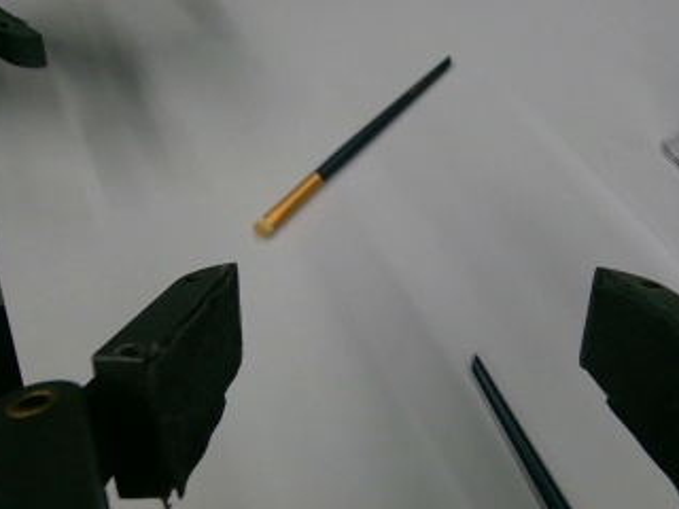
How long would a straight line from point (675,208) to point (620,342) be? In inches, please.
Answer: Close to 6.8 in.
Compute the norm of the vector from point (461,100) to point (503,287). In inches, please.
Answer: Roughly 4.5 in.
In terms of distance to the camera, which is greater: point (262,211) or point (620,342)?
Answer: I think point (262,211).
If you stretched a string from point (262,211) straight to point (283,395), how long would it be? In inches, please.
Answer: Around 3.8 in.
